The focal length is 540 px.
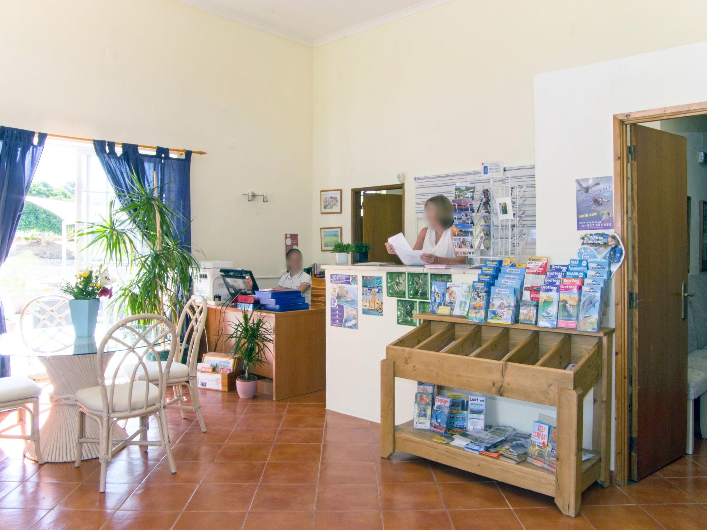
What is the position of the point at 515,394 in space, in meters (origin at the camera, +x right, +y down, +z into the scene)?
(0.87, 0.69, 2.86)

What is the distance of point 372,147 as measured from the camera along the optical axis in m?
6.57

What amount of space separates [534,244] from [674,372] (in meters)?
1.91

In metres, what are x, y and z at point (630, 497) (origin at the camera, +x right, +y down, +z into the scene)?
(1.52, 1.27, 2.94)

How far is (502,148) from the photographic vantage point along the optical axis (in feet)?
17.6

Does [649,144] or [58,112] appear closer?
[649,144]

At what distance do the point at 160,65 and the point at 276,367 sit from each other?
11.5ft

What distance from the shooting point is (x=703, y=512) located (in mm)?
2754

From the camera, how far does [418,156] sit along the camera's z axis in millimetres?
6098

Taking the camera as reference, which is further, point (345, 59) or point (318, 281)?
point (345, 59)

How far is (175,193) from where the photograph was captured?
5832 mm

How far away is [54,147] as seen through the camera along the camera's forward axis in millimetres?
5152

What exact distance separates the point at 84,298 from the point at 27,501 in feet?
4.21

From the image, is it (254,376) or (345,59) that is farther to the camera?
(345,59)

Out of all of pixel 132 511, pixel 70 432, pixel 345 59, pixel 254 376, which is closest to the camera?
pixel 132 511

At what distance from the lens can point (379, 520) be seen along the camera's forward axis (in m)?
2.68

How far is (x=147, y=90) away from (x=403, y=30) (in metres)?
2.96

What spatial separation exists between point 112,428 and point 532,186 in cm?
412

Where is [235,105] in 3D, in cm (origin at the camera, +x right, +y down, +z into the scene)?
(-142, -193, 646)

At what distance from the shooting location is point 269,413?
450 centimetres

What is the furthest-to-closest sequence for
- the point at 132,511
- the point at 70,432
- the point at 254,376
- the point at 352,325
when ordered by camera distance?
the point at 254,376
the point at 352,325
the point at 70,432
the point at 132,511

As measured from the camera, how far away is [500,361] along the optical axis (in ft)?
9.56

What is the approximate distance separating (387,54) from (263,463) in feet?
16.2
